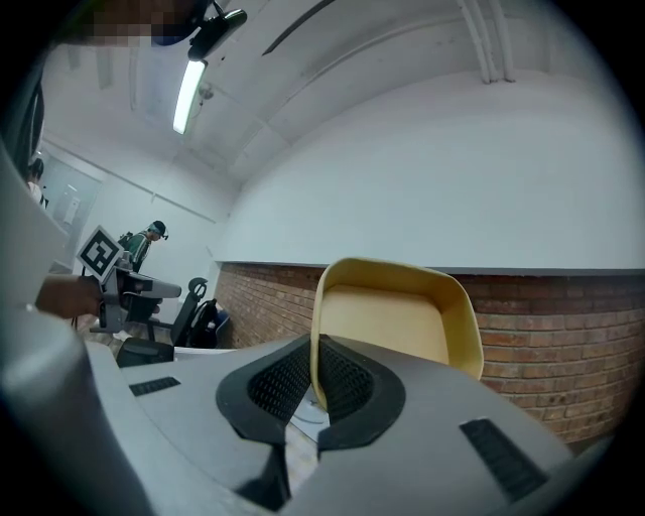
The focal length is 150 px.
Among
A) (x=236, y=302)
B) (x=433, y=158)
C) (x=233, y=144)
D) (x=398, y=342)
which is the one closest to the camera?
(x=398, y=342)

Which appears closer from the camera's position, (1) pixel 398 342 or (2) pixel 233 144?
(1) pixel 398 342

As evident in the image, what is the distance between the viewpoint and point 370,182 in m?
0.746

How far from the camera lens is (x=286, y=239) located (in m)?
1.069

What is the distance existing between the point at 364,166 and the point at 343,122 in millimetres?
849

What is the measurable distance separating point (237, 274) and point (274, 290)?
0.967 metres

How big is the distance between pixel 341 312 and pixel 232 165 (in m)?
3.248

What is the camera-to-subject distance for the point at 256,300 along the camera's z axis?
1.360 metres

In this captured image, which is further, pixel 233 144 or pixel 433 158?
pixel 233 144

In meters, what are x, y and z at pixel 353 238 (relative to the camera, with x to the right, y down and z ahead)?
(0.158, -0.095, 0.711)

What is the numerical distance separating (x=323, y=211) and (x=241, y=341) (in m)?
1.461

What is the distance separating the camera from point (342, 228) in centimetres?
77.6

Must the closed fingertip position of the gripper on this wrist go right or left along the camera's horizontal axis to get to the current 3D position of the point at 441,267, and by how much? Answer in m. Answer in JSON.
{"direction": "right", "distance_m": 0.426}

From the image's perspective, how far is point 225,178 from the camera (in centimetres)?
259.3

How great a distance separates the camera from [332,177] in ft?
3.177

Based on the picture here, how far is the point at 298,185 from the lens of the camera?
48.14 inches

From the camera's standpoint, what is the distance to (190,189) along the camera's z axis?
2.116 metres

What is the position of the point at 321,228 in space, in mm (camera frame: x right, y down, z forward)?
(11, -174, 869)

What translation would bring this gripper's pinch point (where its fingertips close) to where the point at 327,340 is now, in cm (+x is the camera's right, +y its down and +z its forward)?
(1.2, 0.5, -0.7)

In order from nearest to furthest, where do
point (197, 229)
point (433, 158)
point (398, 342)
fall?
point (398, 342), point (433, 158), point (197, 229)

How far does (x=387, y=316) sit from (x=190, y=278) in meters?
3.046

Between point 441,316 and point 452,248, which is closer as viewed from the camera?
point 441,316

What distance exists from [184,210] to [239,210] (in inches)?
40.80

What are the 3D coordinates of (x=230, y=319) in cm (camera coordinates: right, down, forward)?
(-109.8, 75.7, 163.4)

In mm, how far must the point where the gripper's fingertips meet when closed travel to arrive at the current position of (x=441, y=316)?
159

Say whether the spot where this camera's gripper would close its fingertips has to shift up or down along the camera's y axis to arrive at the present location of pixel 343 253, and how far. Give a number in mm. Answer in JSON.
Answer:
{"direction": "up", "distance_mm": 76}

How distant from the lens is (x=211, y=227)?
2445 mm
